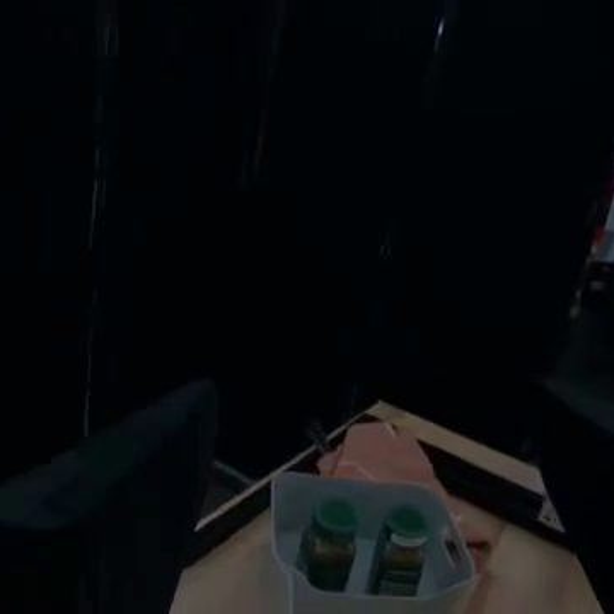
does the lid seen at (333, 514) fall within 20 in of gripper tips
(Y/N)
Y
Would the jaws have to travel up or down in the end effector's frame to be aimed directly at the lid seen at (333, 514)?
down
